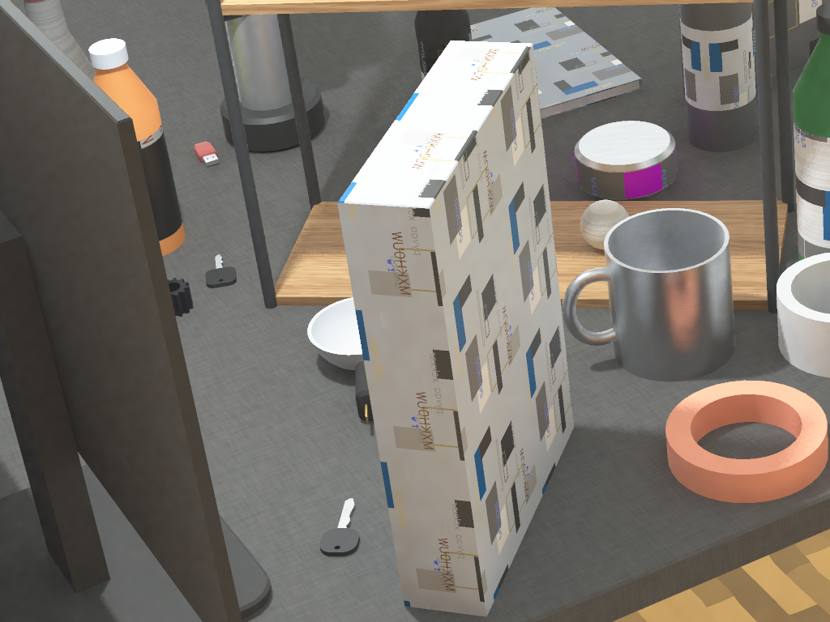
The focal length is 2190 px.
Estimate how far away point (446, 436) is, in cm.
133.4
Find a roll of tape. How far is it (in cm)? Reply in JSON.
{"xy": [754, 472], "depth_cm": 146.0}
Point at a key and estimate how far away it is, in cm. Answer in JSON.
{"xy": [341, 535], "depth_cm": 149.2}
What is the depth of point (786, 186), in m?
1.77
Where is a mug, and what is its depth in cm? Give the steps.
Pixel: (664, 304)
Opposite edges: (642, 212), (652, 380)
Size in pixels = sqrt((652 - 642)^2 + (380 - 212)^2) = 168 px
Actual size: about 12.6 cm
Depth = focal length * actual size / size in pixels = 2190 * 12.6 / 168 = 164.2 cm
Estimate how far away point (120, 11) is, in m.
2.29
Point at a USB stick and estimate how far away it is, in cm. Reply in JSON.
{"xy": [206, 153], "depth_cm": 198.2}
